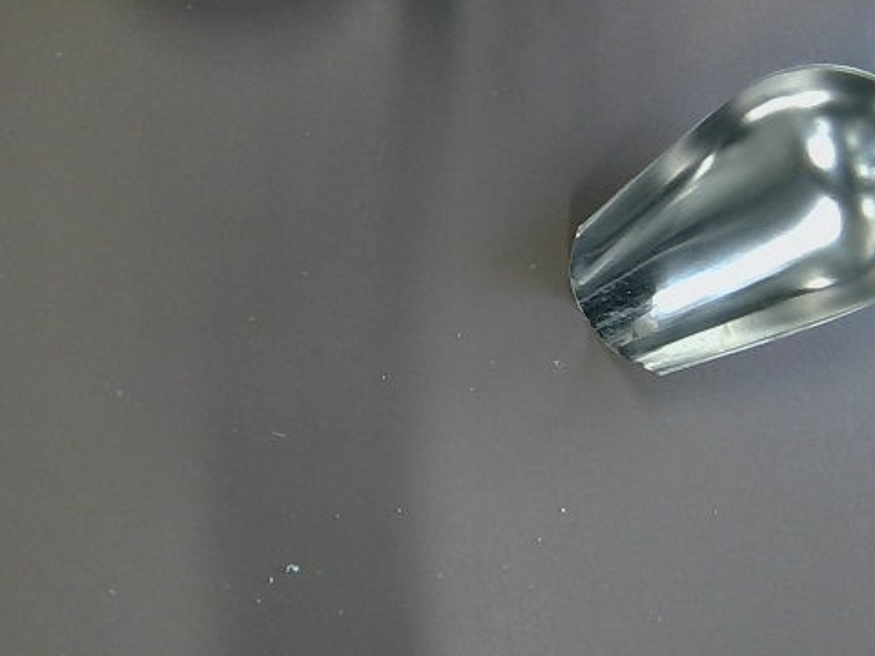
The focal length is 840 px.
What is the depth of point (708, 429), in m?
0.361
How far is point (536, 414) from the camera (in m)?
0.362
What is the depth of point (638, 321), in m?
0.352
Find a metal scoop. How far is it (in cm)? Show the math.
Position in the image: (764, 225)
Opposite edges: (783, 72), (861, 307)
Size in pixels = sqrt((861 - 783)^2 + (307 - 72)^2) = 248 px
True size: about 9.7 cm
Distance from the camera = focal length * true size / size in pixels = 840 * 9.7 / 248 = 32.9 cm
